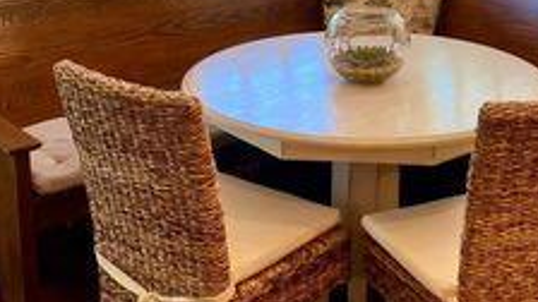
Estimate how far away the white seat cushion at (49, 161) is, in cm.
268.0
